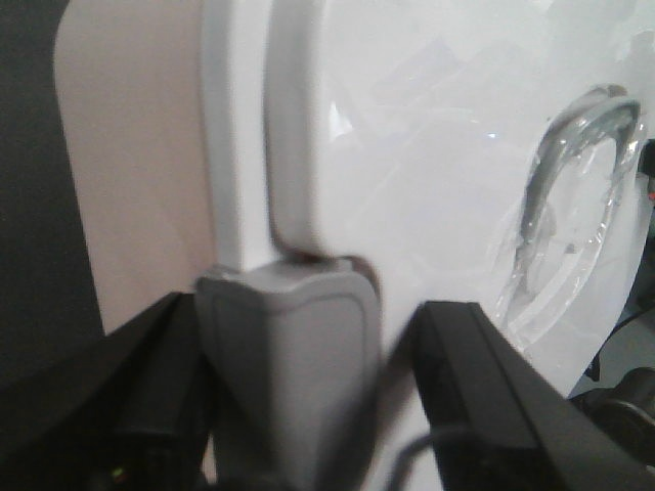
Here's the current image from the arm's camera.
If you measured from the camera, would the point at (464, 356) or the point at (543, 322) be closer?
The point at (464, 356)

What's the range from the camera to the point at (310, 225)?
8.5 cm

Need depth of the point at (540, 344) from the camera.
23.5 cm

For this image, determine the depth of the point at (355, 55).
8.1 cm

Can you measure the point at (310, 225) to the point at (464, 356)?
3.6 cm

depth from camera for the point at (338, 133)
8.3 cm

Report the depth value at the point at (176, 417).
7.7 cm

